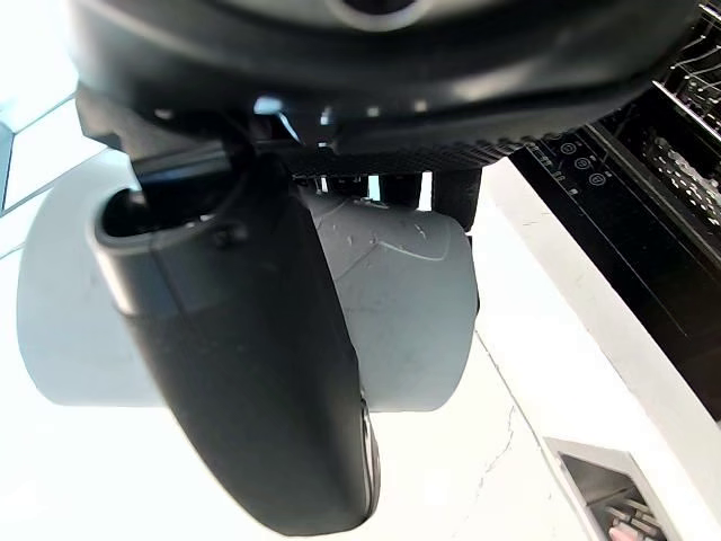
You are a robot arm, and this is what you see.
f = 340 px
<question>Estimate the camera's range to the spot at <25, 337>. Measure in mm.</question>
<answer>around 96mm</answer>
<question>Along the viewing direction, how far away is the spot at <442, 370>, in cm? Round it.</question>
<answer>around 10cm</answer>
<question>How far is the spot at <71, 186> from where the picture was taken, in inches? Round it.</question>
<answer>around 4in</answer>
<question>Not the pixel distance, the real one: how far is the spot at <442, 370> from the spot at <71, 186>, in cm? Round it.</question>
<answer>around 12cm</answer>
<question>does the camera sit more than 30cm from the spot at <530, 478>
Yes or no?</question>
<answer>yes</answer>
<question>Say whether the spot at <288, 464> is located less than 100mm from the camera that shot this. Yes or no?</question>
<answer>yes</answer>
